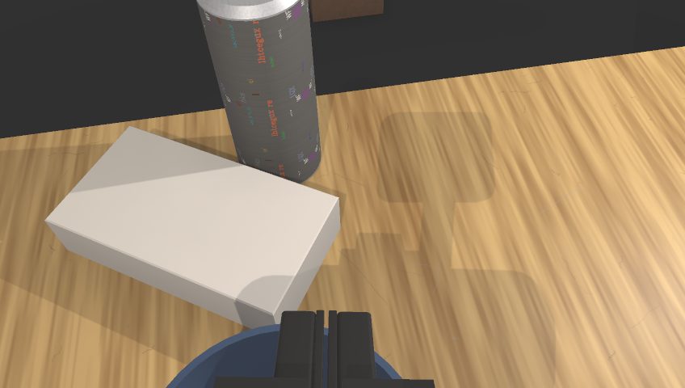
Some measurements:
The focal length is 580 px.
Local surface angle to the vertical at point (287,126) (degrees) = 0
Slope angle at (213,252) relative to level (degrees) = 0
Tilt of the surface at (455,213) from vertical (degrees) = 90
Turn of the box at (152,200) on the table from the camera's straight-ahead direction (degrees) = 64
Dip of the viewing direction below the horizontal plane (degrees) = 53
